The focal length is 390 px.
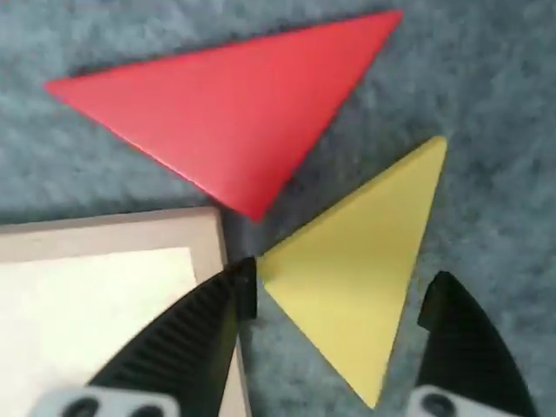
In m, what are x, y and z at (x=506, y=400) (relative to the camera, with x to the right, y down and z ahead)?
(0.042, 0.037, 0.076)

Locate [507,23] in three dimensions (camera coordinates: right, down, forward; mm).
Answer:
(59, -50, 105)

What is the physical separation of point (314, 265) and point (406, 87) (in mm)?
58

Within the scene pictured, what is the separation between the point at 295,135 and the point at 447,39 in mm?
48

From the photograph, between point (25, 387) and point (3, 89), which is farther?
point (25, 387)

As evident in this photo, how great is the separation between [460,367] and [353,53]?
7.8 centimetres

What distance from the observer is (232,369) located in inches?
5.18

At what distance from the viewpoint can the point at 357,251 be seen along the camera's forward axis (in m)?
0.12

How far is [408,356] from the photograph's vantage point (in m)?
0.14

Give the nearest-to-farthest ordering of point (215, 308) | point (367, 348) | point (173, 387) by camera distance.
point (173, 387), point (215, 308), point (367, 348)

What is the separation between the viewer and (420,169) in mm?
110

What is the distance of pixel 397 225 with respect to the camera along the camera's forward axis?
11.6 centimetres

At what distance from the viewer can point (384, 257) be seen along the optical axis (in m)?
0.12

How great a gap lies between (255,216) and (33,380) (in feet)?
0.34

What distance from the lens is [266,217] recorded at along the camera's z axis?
0.405ft

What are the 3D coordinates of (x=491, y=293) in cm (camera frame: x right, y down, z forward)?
(6.7, 2.8, 12.9)

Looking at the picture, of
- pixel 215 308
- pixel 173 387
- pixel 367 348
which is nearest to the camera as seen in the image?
pixel 173 387

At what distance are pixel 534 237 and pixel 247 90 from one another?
0.10 metres

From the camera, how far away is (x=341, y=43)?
0.10m

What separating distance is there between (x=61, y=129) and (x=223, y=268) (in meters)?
0.06

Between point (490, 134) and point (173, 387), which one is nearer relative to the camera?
point (173, 387)

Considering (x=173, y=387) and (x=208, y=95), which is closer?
(x=173, y=387)

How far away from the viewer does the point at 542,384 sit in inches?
5.52
